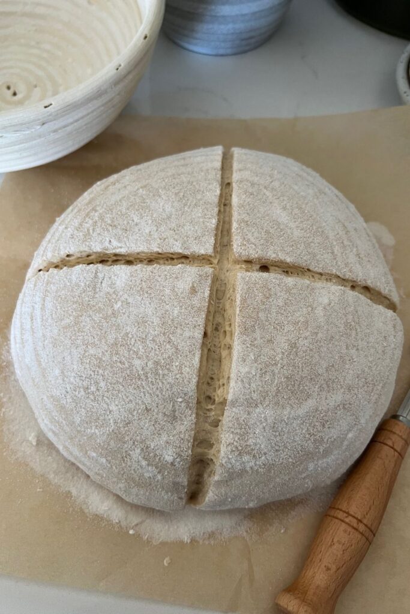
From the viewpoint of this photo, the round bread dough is 43.2 cm away.
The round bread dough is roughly 22.5 cm across.
